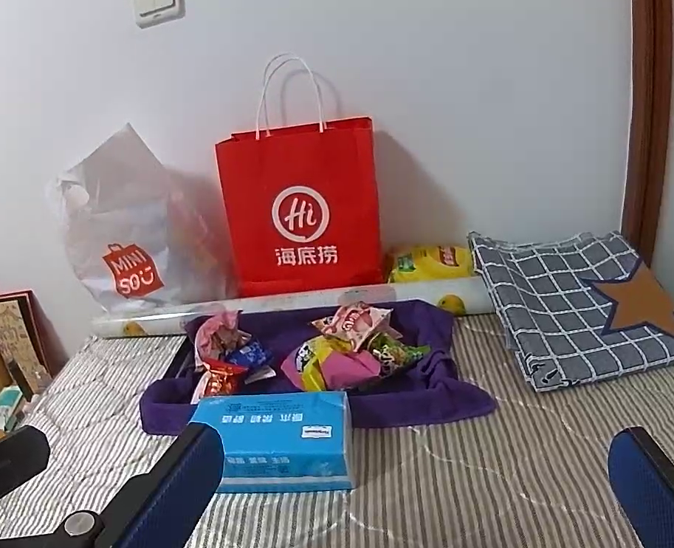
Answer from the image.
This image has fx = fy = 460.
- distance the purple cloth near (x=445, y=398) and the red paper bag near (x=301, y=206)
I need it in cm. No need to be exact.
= 34
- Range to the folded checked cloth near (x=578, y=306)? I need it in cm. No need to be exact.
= 56
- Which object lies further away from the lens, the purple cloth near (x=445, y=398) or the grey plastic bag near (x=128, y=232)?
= grey plastic bag
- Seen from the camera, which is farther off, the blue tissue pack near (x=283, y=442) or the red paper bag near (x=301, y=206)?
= red paper bag
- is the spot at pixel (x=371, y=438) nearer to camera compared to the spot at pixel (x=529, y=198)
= yes
